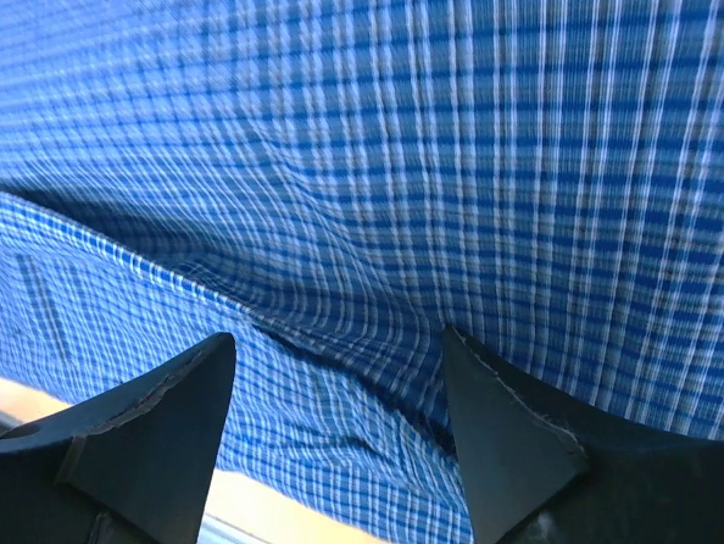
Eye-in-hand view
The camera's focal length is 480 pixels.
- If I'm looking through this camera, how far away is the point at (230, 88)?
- 138 mm
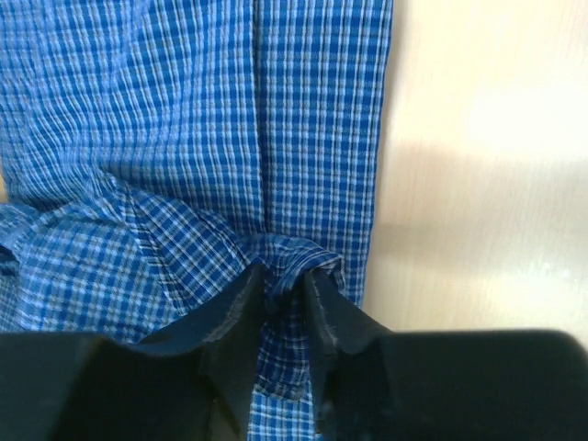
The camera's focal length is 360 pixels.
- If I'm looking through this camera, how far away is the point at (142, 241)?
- 145 mm
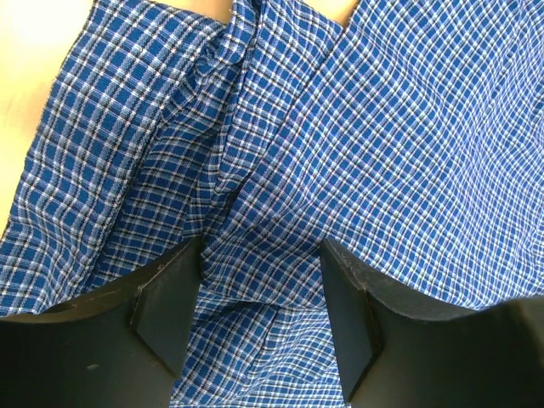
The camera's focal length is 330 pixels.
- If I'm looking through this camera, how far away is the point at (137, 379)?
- 79 mm
